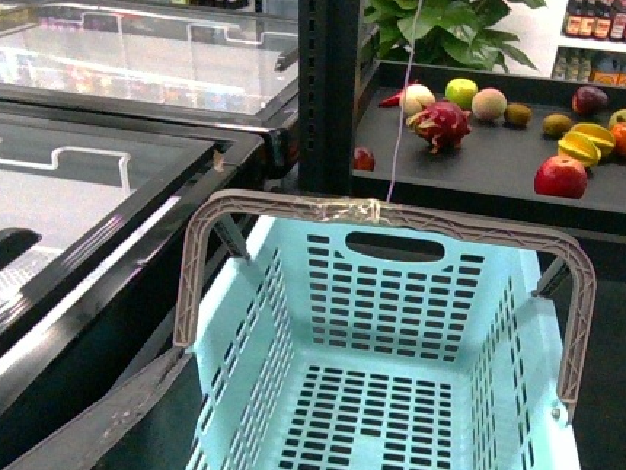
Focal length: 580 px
How far away does pixel [472, 86] sit from the point where this was shot?
a: 1490 mm
b: 3068 mm
c: 1039 mm
d: 2138 mm
Answer: a: 1490 mm
How far away does pixel [144, 208] sit from the point where this was shot?
a: 6136 mm
b: 1494 mm
c: 737 mm
d: 3027 mm
Answer: c: 737 mm
How far away does pixel [172, 149] sit from the point where this was shot?
a: 919 mm
b: 479 mm
c: 250 mm
d: 130 mm
Answer: a: 919 mm
How far away does pixel [166, 415] sit from the point where this was shot?
a: 88 mm
b: 170 mm
c: 329 mm
d: 636 mm
Answer: a: 88 mm
How far away does pixel [457, 133] sit from the point where this was shot?
a: 2168 mm
b: 3714 mm
c: 6363 mm
d: 1265 mm
Answer: d: 1265 mm
How far away does pixel [127, 163] sit from the point where this was shot?
a: 942 mm
b: 1352 mm
Answer: a: 942 mm
What is the distance between the camera and pixel [284, 348]?
a: 673 mm
b: 1338 mm
Answer: a: 673 mm
What is the direct line distance between pixel [144, 208] and pixel [284, 348]?
a: 125 mm
b: 245 mm
Answer: b: 245 mm
